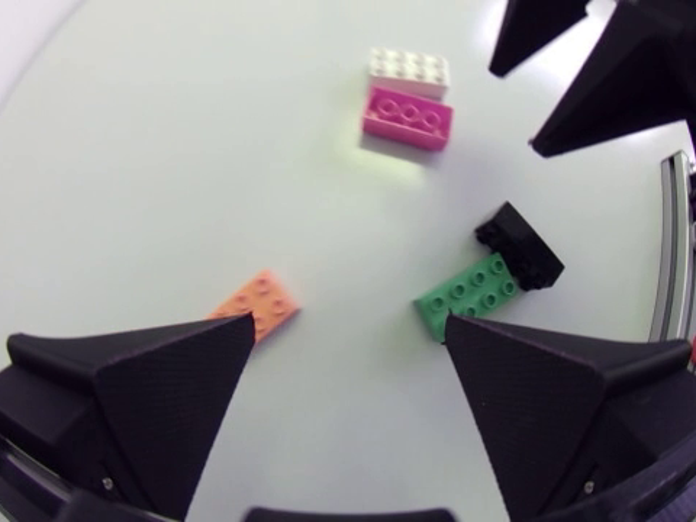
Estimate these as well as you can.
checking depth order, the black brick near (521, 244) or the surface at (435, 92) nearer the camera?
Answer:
black brick near (521, 244)
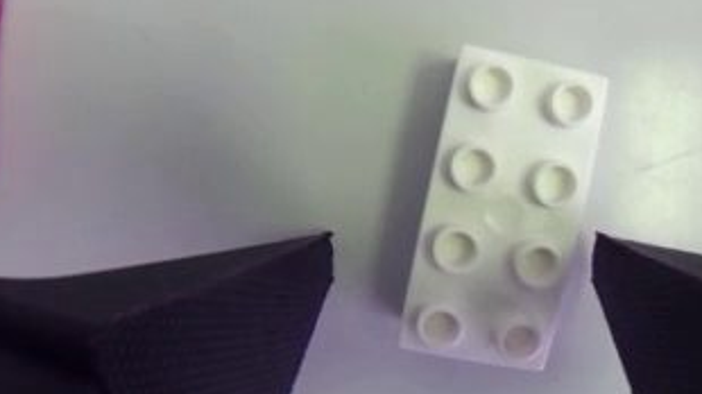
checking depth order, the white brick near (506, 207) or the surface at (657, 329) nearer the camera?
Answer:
surface at (657, 329)
